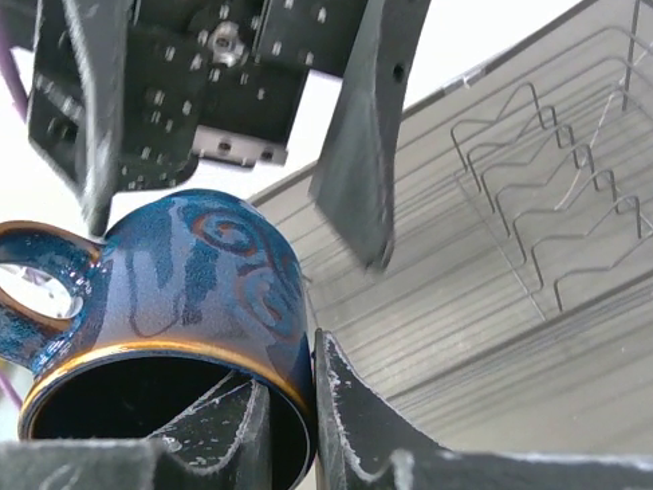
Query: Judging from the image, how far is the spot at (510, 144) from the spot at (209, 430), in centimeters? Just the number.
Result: 54.4
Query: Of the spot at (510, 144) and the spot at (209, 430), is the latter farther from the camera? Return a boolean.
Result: false
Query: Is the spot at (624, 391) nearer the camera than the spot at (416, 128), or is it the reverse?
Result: spot at (624, 391)
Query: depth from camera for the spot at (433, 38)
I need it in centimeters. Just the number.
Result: 69.1
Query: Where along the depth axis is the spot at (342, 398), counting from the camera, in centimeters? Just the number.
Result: 9.4
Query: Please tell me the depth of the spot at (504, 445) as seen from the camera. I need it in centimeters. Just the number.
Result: 41.4
